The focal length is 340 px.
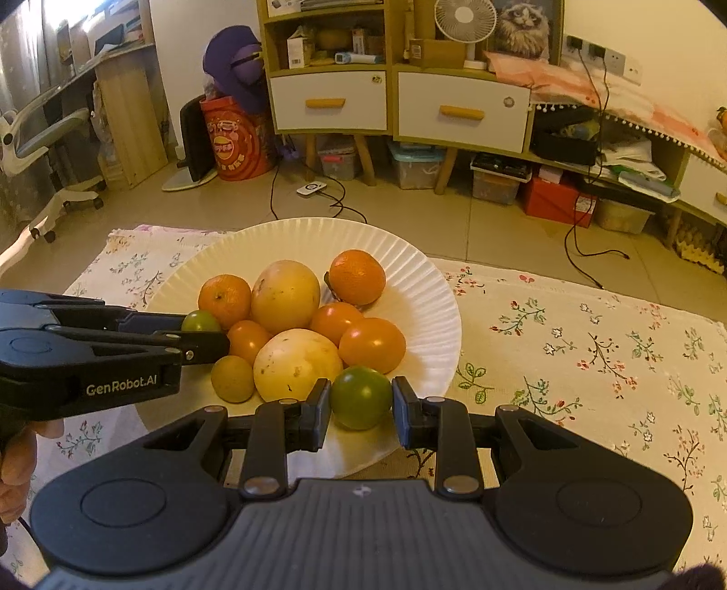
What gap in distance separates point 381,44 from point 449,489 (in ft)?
3.551

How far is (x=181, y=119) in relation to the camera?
0.946 metres

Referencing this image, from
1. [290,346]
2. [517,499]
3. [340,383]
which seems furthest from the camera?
[290,346]

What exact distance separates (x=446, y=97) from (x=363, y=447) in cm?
89.9

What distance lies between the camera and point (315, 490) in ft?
0.181

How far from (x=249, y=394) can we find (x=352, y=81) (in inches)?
35.65

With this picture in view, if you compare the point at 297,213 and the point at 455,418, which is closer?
the point at 455,418

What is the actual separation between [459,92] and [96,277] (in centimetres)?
88.2

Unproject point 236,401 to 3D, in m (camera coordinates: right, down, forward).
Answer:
(-0.071, 0.053, 0.179)

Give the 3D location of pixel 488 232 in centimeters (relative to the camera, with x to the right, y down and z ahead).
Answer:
(34.9, -20.8, 86.3)

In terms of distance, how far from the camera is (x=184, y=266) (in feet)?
0.768

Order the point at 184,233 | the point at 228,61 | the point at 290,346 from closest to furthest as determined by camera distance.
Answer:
1. the point at 290,346
2. the point at 184,233
3. the point at 228,61

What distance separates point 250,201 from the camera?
104.0cm

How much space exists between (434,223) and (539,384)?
0.762m

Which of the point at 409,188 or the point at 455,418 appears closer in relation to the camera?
the point at 455,418

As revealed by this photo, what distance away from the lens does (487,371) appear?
204 millimetres

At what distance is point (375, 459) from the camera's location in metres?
0.136

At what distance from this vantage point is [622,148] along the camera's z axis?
2.215 ft

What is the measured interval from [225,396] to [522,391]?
0.590 ft

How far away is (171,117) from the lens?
1289mm

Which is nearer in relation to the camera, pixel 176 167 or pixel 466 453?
pixel 466 453

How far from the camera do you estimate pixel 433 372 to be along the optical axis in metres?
0.171

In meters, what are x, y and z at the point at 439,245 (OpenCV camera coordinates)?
(0.197, -0.158, 0.825)
